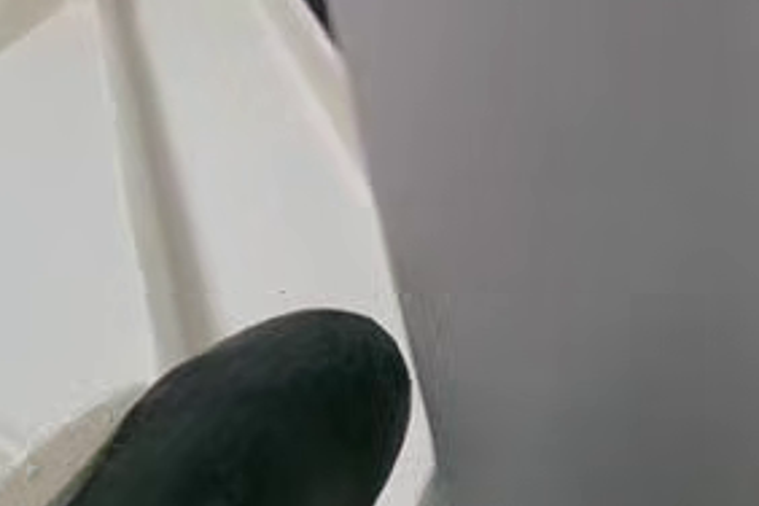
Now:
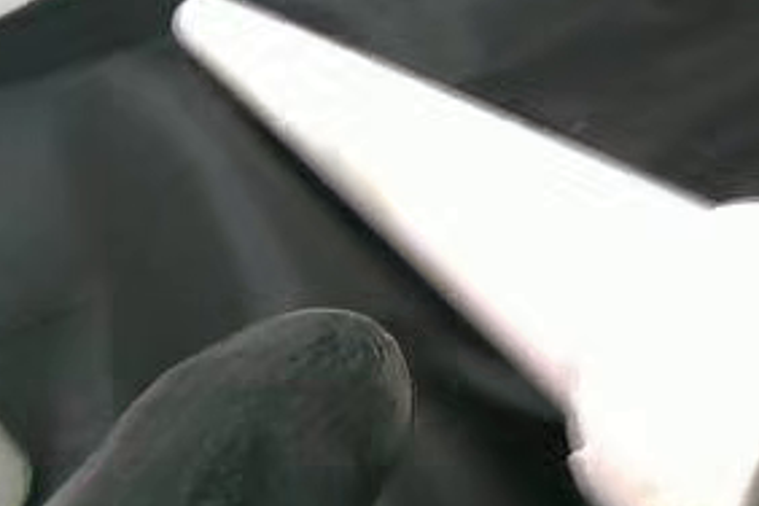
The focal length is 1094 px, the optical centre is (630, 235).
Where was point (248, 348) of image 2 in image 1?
on the gripper
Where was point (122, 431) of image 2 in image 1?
on the gripper
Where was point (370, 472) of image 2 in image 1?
on the gripper
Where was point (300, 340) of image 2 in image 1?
on the gripper
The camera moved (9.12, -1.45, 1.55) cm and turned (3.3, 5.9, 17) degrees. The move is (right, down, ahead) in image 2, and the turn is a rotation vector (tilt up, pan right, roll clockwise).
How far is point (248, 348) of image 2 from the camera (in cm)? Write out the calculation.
In image 1: it moves with the camera, so can't triangulate
Depth ≈ 8.5 cm
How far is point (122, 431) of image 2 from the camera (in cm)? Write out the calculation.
In image 1: it moves with the camera, so can't triangulate
Depth ≈ 7.3 cm
